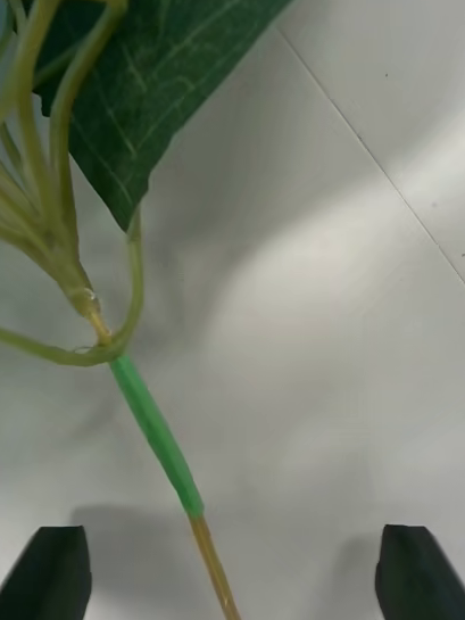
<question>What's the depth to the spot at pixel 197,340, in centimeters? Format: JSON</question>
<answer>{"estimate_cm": 10.3}</answer>
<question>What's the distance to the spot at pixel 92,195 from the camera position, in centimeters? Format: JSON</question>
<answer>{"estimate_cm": 9.7}</answer>
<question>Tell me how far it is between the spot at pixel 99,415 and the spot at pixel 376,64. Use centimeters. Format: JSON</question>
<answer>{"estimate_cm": 10.0}</answer>
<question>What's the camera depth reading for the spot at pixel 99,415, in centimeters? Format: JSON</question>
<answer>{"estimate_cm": 10.4}</answer>
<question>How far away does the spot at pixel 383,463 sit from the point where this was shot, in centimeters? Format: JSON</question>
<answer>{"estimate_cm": 10.9}</answer>
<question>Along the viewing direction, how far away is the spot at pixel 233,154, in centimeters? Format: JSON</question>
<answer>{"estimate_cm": 9.8}</answer>
